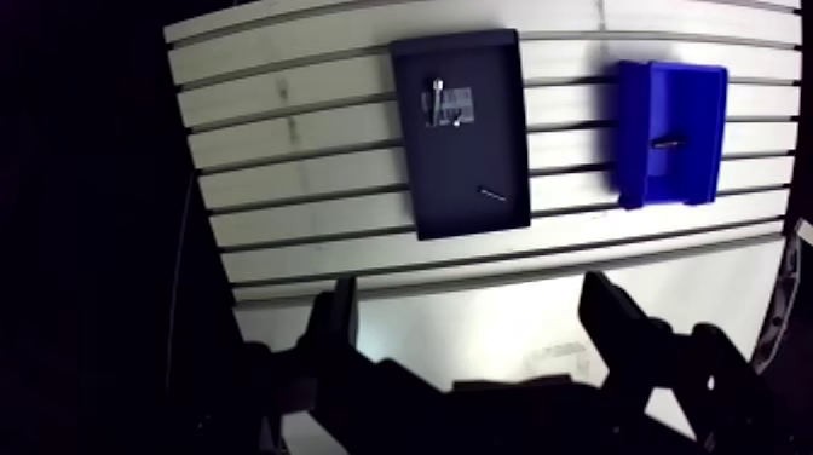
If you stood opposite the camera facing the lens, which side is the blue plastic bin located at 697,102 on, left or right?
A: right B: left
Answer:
B: left
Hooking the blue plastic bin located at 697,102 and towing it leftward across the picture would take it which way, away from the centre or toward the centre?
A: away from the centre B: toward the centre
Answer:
B: toward the centre
